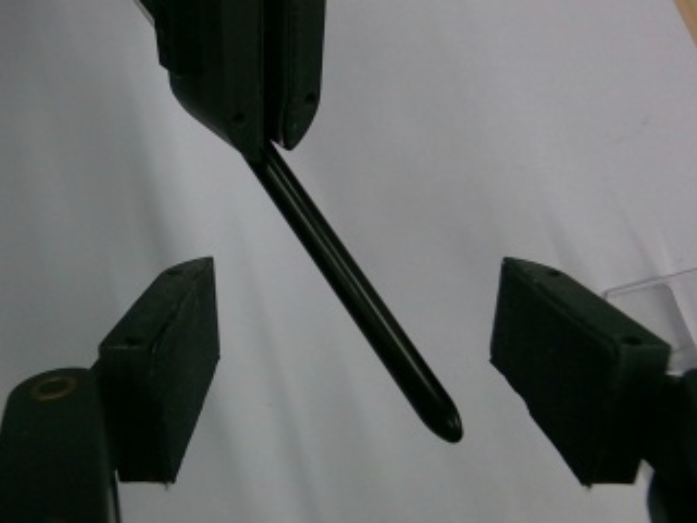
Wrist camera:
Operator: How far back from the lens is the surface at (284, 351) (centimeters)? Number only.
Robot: 19
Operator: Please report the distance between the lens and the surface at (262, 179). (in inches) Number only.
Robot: 4
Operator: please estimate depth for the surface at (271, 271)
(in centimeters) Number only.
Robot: 20
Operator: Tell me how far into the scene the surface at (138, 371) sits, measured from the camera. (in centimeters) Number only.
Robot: 7
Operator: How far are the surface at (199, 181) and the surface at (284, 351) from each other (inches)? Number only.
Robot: 3
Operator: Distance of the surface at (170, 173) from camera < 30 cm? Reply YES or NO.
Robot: YES
